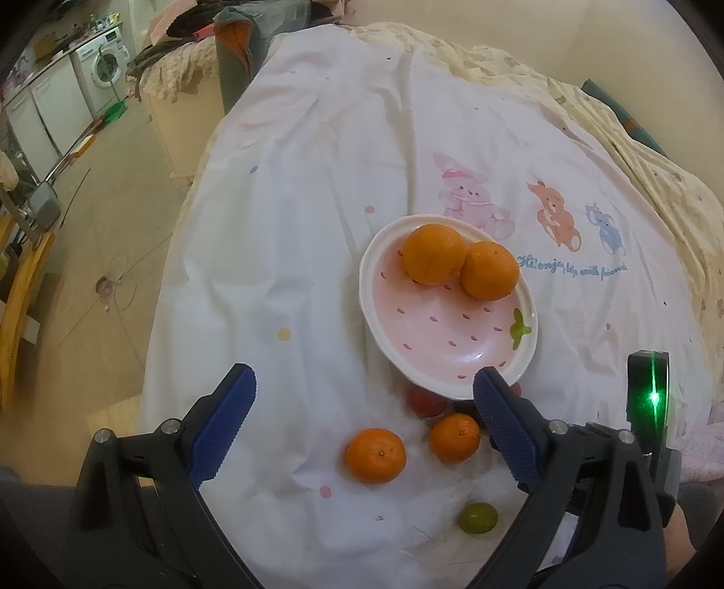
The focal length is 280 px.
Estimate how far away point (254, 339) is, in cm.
19.8
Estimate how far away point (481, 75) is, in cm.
66.4
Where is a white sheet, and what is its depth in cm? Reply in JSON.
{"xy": [325, 152], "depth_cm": 32.4}
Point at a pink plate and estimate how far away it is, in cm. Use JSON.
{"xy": [438, 334], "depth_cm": 26.0}
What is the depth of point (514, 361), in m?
0.239
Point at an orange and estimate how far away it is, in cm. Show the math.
Pixel: (433, 252)
Edges: (416, 229), (449, 276)
Apparent size = sqrt((449 - 416)**2 + (276 - 229)**2) = 57 px
True size ~ 5.4 cm
Depth = focal length * true size / apparent size = 280 * 5.4 / 57 = 26.5 cm
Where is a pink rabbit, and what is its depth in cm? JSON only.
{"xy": [466, 199], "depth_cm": 34.6}
